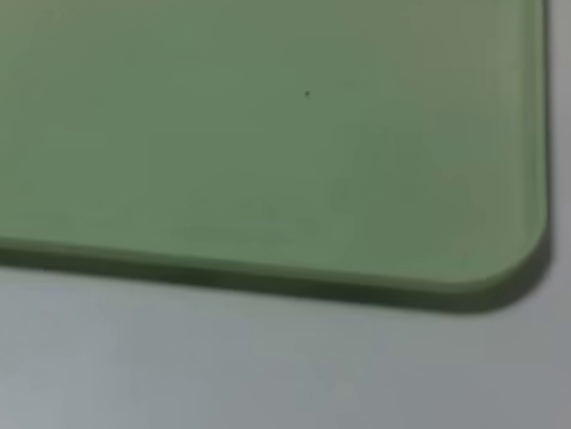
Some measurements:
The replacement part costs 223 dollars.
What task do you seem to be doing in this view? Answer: I can't tell for sure, but I seem to be looking closely at a flat green item.
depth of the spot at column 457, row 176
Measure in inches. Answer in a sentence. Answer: The distance from the camera to the spot at column 457, row 176 comes out to 17.5 in.
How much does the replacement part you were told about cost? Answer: 223 dollars
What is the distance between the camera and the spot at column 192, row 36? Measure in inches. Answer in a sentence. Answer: The spot at column 192, row 36 appears at a camera distance of 18.9 in.
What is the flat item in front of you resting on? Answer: The flat green item is resting on a pale grey surface.
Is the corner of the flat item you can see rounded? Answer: Yes, the visible corner is rounded.
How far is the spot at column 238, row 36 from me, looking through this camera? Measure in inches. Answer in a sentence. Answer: In this image, the depth of the spot at column 238, row 36 is roughly 18.9 in.
